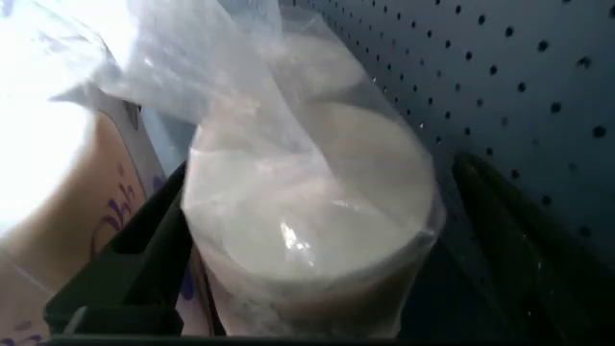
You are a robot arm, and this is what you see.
- Camera-to-pixel (528, 75) range, in centimeters? Return JSON.
- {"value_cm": 18.3}
- Are the camera and pixel (470, 273) separated by more than 17 cm? Return JSON.
- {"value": true}
- Camera-to-pixel (460, 300) range, in centimeters? Return JSON.
- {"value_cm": 24.0}
- Determine the additional camera distance of pixel (408, 109) over pixel (450, 52). [centimeters] Return JSON.
- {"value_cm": 5.8}
- How far from the camera would you say pixel (442, 284) is, in centimeters? Return JSON.
- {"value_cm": 25.1}
- What's the z-distance of pixel (458, 44) from the camera, in centimeters? Return JSON.
- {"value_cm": 22.9}
